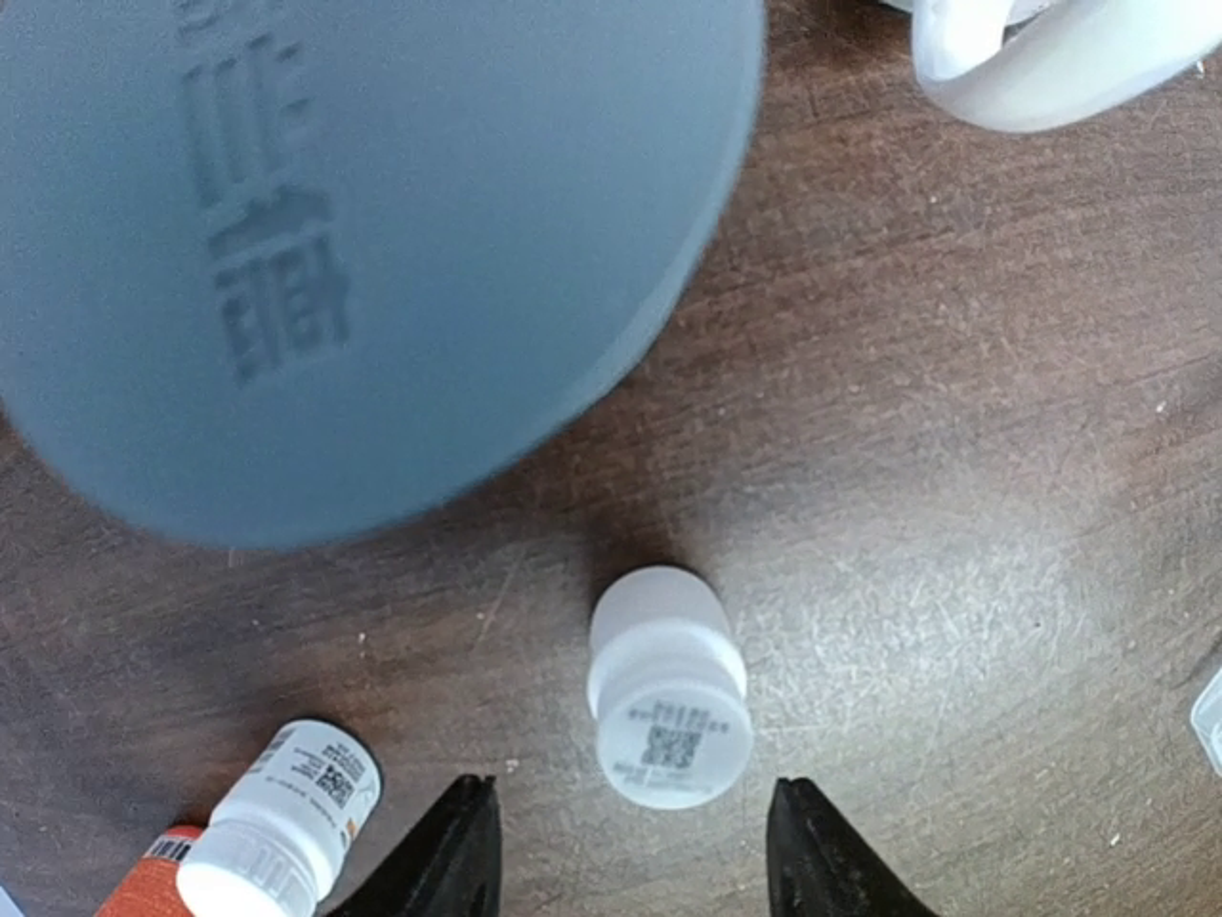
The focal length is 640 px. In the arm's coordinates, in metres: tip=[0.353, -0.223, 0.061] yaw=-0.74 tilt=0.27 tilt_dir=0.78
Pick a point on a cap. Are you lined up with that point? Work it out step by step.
Cap: pixel (239, 870)
Going straight down, the gripper lands at: (635, 798)
Gap right in the picture ≈ -0.078 m
Gap up in the picture ≈ -0.025 m
Picture right, in the arm's axes = (cos(yaw), sin(yaw)) = (cos(-0.74), sin(-0.74)) = (0.738, -0.674)
Picture up, in the arm's axes = (-sin(yaw), cos(yaw)) = (0.674, 0.738)
Move = gap right · picture right + gap up · picture up = -0.078 · (0.738, -0.674) + (-0.025) · (0.674, 0.738) = (-0.074, 0.034) m
New position = tip + move = (0.353, -0.223) + (-0.074, 0.034) = (0.279, -0.189) m
Length of the move = √((-0.074)² + 0.034²) = 0.081 m
Lined up (within 0.02 m)? 0.081 ≥ 0.02, so no
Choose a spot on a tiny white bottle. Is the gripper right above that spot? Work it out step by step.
Tiny white bottle: pixel (669, 669)
Going straight down, the gripper lands at: (635, 798)
Gap right in the picture ≈ 0.005 m
Gap up in the picture ≈ 0.022 m
Picture right, in the arm's axes = (cos(yaw), sin(yaw)) = (cos(-0.74), sin(-0.74)) = (0.738, -0.674)
Picture up, in the arm's axes = (-sin(yaw), cos(yaw)) = (0.674, 0.738)
Move = gap right · picture right + gap up · picture up = 0.005 · (0.738, -0.674) + 0.022 · (0.674, 0.738) = (0.019, 0.013) m
New position = tip + move = (0.353, -0.223) + (0.019, 0.013) = (0.372, -0.210) m
Length of the move = √(0.019² + 0.013²) = 0.023 m
Lined up (within 0.02 m)? 0.023 ≥ 0.02, so no
